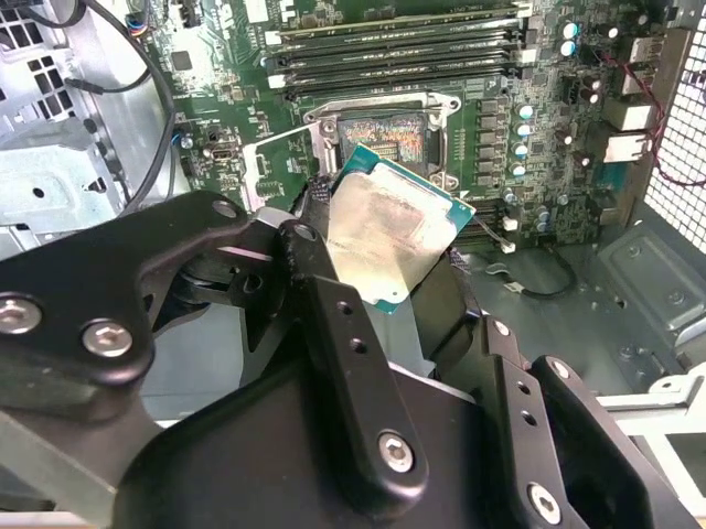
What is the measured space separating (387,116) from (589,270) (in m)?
0.175

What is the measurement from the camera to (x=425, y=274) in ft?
0.503

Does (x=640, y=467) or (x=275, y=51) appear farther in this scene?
(x=275, y=51)

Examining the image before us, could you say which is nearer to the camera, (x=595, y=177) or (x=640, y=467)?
(x=640, y=467)

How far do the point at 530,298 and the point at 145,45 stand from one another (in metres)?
0.300

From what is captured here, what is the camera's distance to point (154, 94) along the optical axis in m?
0.296

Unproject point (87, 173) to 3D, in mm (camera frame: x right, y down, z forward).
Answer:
(-138, -47, 227)

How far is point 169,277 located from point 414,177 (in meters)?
0.081

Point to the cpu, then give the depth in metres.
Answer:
[385,237], 0.145 metres

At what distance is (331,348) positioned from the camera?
7.4cm

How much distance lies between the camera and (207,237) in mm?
92

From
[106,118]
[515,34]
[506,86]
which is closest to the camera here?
[515,34]

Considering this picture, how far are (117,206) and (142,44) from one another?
4.09 inches

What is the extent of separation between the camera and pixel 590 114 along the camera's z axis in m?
0.283

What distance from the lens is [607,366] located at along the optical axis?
0.815ft

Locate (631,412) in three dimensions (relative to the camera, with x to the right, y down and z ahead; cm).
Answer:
(14.7, 7.9, 22.7)

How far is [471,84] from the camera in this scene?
10.83 inches

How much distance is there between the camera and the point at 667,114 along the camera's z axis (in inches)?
9.81
